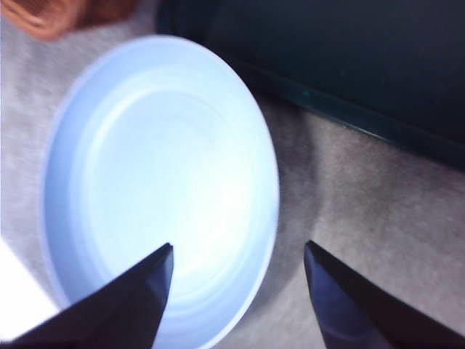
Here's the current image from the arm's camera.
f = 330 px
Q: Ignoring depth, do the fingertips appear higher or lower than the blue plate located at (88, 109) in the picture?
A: The fingertips are lower in the picture.
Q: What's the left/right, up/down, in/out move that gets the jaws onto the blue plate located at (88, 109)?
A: Looks like 10.8 centimeters left, 3.0 centimeters up and 13.3 centimeters forward.
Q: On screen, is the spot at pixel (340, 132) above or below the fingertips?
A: In the photo, the spot at pixel (340, 132) is above the fingertips.
